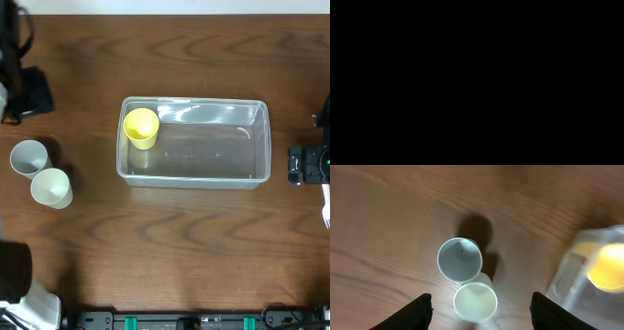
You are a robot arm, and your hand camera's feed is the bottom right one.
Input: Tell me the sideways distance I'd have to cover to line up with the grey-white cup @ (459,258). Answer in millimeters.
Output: Left: 41mm
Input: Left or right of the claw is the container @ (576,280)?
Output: Right
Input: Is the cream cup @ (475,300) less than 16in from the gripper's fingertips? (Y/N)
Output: Y
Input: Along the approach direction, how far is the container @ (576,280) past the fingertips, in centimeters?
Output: 11.3cm
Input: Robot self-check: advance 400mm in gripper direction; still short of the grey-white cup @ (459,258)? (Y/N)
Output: N
